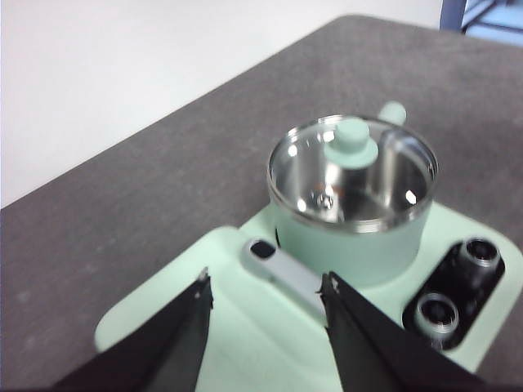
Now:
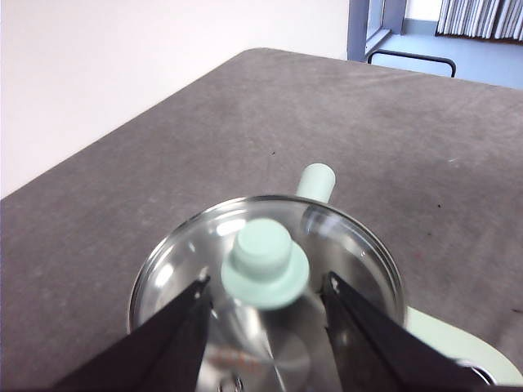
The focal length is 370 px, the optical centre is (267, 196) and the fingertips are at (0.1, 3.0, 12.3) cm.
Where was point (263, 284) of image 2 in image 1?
[348, 155]
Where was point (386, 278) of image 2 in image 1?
[428, 169]
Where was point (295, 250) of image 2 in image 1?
[370, 140]
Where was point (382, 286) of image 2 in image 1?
[424, 174]
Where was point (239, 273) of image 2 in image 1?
[334, 149]
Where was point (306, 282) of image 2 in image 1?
[374, 158]
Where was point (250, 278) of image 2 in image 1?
[341, 152]
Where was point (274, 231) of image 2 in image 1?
[361, 125]
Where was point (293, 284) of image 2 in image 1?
[366, 157]
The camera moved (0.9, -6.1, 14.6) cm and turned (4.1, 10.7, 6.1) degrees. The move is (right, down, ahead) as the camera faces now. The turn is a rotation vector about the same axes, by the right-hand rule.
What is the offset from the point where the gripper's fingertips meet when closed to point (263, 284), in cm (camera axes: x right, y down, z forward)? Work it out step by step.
Match in image 1: (348, 155)
Lens distortion: small
With the camera's turn undone = (348, 155) rotated by (-4.1, -10.7, -6.1) degrees = (274, 178)
Parallax in y = 178 − 284 = -106 px
Pixels from centre = 178 − 196 = -18 px
Depth = (focal length × move down − pixels from centre × move ahead) / parallax = (370 × (-6.1) − (-18) × 14.6) / (-106) = (-2257 − (-262.8)) / (-106) = -1994.2 / (-106) = 18.8 cm
Right of the camera = (x − centre x) × depth / focal length = (263 − 267) × 18.8 / 370 = -0.2 cm
Down from the camera = (y − centre y) × depth / focal length = (284 − 196) × 18.8 / 370 = 4.5 cm
From the fingertips = (right, down, depth) − fingertips = (-0.2, 4.5, 18.8) − (0.1, 3.0, 12.3) = (-0.3, 1.5, 6.5) cm
Between the fingers? no
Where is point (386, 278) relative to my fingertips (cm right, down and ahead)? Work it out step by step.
Match in image 1: (428, 169)
Lens distortion: small
With the camera's turn undone = (428, 169) rotated by (-4.1, -10.7, -6.1) degrees = (349, 184)
Parallax in y = 184 − 278 = -94 px
Pixels from centre = 184 − 196 = -12 px
Depth = (focal length × move down − pixels from centre × move ahead) / parallax = (370 × (-6.1) − (-12) × 14.6) / (-94) = (-2257 − (-175.2)) / (-94) = -2081.8 / (-94) = 22.1 cm
Right of the camera = (x − centre x) × depth / focal length = (386 − 267) × 22.1 / 370 = 7.1 cm
Down from the camera = (y − centre y) × depth / focal length = (278 − 196) × 22.1 / 370 = 4.9 cm
From the fingertips = (right, down, depth) − fingertips = (7.1, 4.9, 22.1) − (0.1, 3.0, 12.3) = (7.0, 1.9, 9.8) cm
Between the fingers? no
